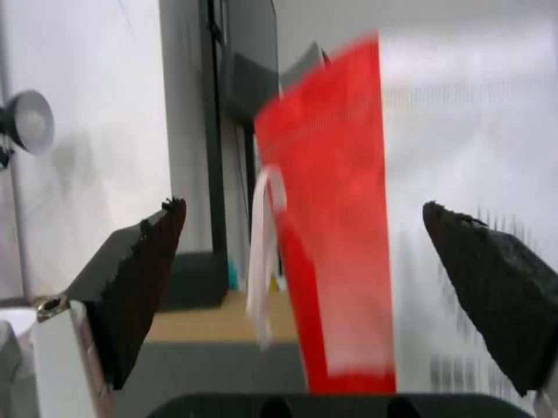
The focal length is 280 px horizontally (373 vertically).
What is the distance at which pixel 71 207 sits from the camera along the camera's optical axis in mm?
898

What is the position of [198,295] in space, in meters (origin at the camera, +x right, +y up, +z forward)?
(-0.207, -0.165, 0.710)

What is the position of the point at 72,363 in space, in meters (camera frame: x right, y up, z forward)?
(-0.045, -0.025, 0.061)

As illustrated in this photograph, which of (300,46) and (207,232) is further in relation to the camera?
(300,46)

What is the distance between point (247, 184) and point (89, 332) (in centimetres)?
141.9

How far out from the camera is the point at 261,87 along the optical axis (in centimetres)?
114.5

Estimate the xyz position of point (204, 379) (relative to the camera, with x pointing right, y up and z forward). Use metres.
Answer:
(-0.126, -0.214, 0.467)

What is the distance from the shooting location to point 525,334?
0.249 feet

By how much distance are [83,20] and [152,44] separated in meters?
0.227

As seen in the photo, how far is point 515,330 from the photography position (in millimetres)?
79

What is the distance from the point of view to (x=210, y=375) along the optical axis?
0.479 m

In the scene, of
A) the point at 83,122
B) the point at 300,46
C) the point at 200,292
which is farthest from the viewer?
the point at 300,46

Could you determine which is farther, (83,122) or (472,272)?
(83,122)

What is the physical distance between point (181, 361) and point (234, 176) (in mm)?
877

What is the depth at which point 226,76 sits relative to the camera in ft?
2.613

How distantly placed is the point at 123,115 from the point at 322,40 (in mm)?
2263

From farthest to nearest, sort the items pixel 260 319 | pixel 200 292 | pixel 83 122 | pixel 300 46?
pixel 300 46
pixel 83 122
pixel 200 292
pixel 260 319

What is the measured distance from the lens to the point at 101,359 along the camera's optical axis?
7.7cm

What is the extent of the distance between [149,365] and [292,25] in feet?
8.797

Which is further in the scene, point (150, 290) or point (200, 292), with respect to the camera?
point (200, 292)

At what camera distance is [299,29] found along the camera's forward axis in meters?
2.702

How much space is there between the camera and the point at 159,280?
104 millimetres

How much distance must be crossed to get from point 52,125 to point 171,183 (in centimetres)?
33.7
